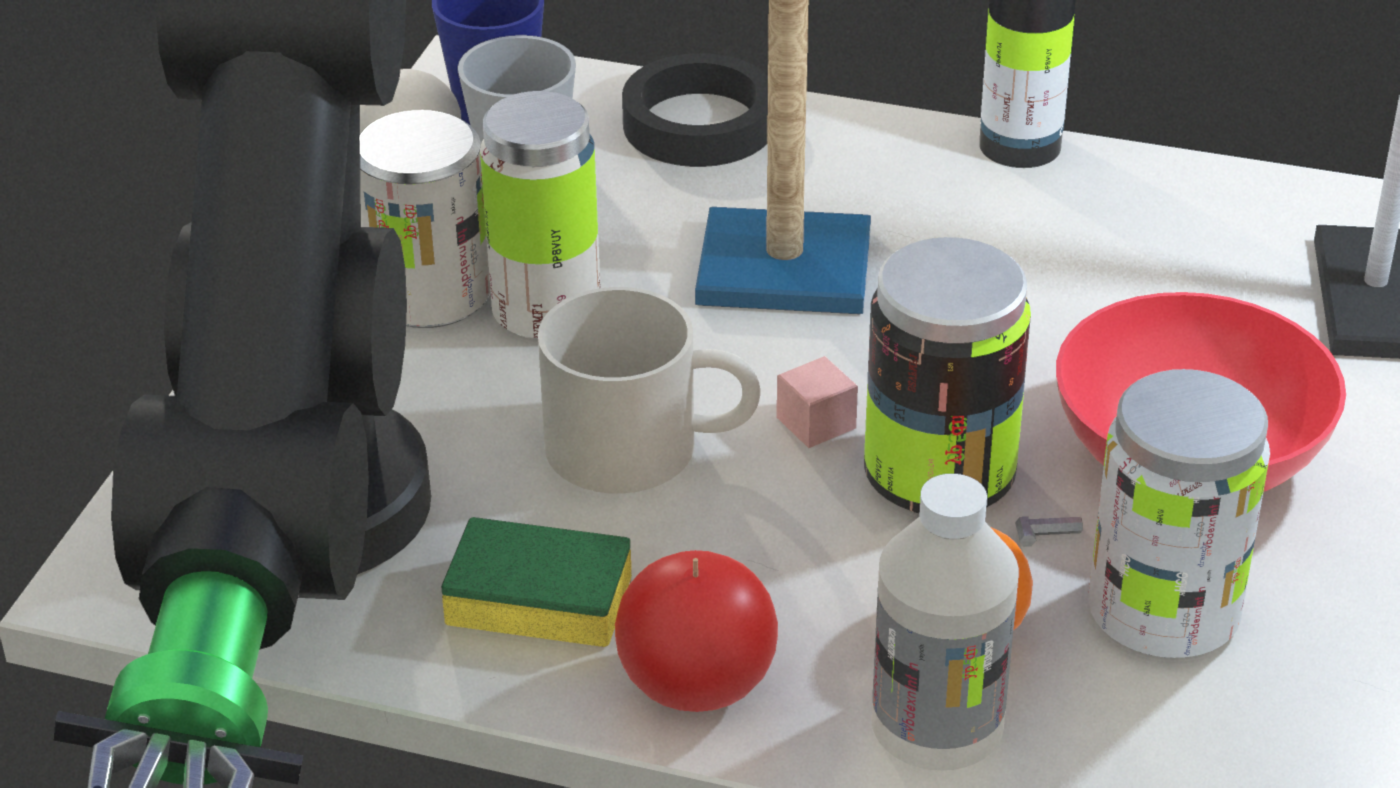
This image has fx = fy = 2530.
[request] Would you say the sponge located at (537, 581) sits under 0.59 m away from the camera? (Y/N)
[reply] N
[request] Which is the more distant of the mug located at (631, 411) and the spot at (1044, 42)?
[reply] the spot at (1044, 42)
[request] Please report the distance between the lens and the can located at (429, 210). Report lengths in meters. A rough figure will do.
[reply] 1.4 m
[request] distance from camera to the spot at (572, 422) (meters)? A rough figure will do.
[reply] 1.4 m
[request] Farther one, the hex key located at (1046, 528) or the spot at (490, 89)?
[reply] the spot at (490, 89)
